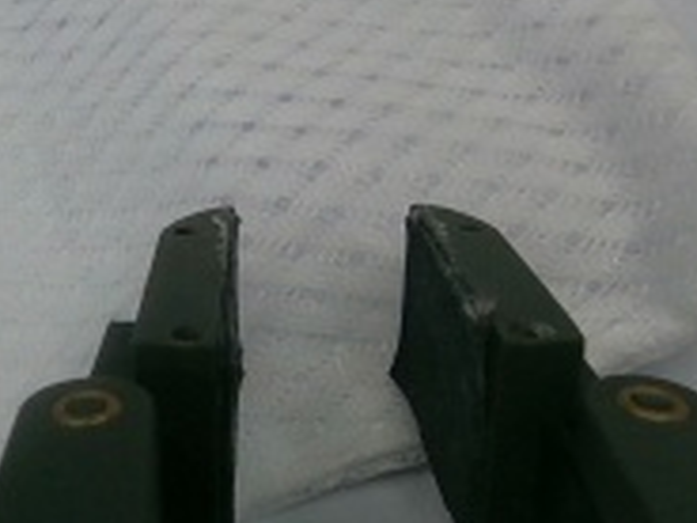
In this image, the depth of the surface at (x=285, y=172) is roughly 12.6 cm.
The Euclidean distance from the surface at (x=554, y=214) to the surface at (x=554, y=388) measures 5.1 cm.
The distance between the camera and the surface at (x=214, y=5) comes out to 13.9 cm.
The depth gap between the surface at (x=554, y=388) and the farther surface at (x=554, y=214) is 4.6 cm.
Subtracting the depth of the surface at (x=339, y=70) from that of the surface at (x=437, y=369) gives -4.7 cm.
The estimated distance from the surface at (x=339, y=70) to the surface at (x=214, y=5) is 2.6 cm.
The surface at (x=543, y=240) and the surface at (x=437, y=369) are 4.1 cm apart.
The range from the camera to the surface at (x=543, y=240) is 11.9 cm.
